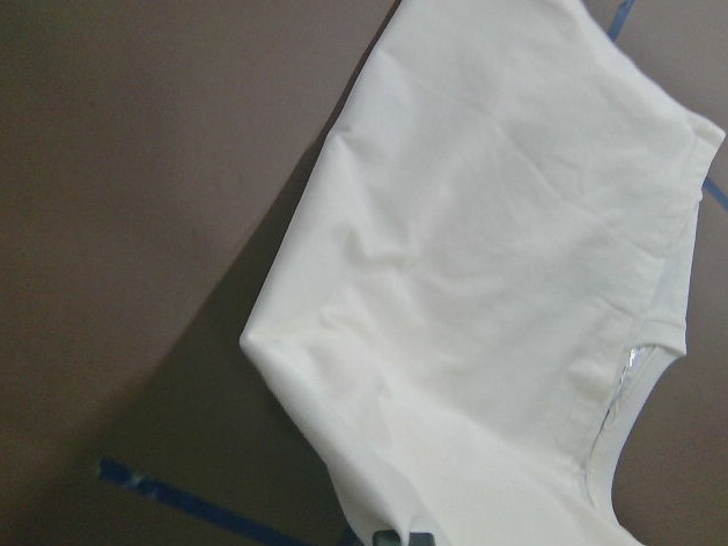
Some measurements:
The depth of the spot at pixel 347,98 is 0.336 metres.
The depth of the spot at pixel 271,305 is 0.292 metres.
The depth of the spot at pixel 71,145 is 0.281 metres.
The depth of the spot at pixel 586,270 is 0.405 metres.
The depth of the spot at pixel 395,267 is 0.341 metres.
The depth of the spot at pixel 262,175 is 0.319 metres.
